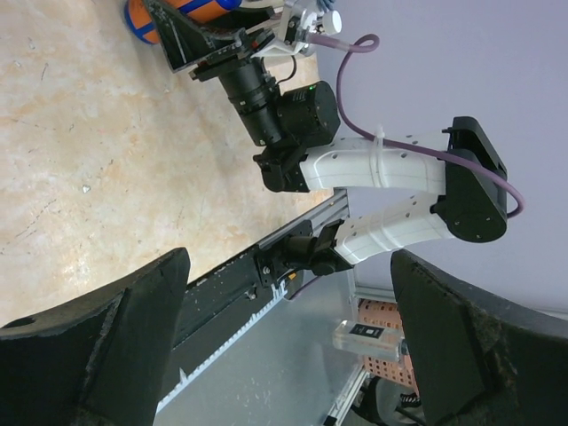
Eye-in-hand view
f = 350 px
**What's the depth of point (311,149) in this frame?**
From the lens, point (311,149) is about 45.7 cm away.

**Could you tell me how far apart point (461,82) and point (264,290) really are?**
The actual distance between point (461,82) and point (264,290) is close to 58.2 cm.

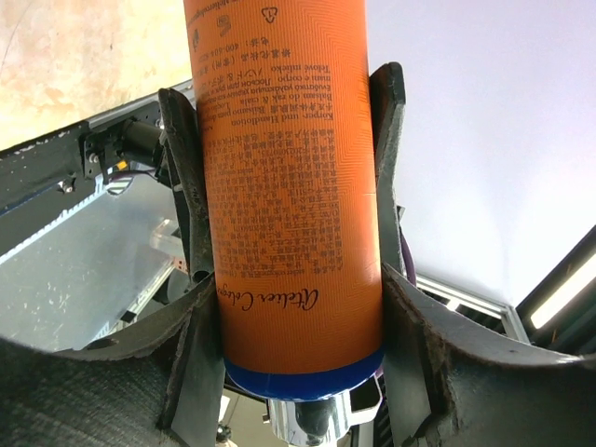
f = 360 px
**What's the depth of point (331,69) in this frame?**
From the lens, point (331,69) is about 9.6 cm away.

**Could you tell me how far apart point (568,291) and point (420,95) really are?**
The actual distance between point (568,291) and point (420,95) is close to 222.3 cm.

